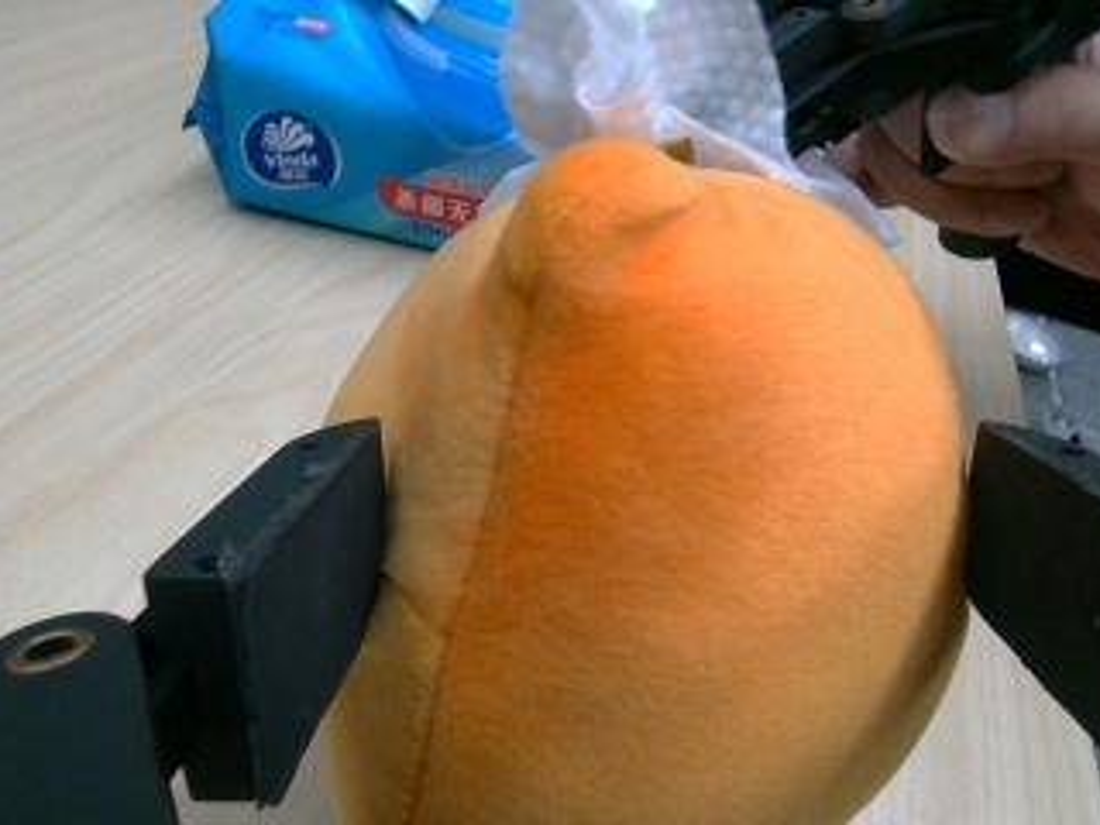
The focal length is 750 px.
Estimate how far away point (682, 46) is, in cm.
11.4
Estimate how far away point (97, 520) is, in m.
0.179
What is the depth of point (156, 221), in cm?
27.0
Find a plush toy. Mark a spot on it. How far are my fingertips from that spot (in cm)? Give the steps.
Where the fingertips would meet: at (671, 462), depth ≈ 11.4 cm
Plush toy: at (651, 379), depth ≈ 7.6 cm
Forward = object depth - fingertip depth = 7.6 - 11.4 = -3.8 cm
Right of the fingertips ≈ -0.5 cm
Down from the fingertips ≈ -1.1 cm
Total distance = √(forward² + right² + down²) = √((-3.8)² + (-0.5)² + (-1.1)²) = 4.0 cm
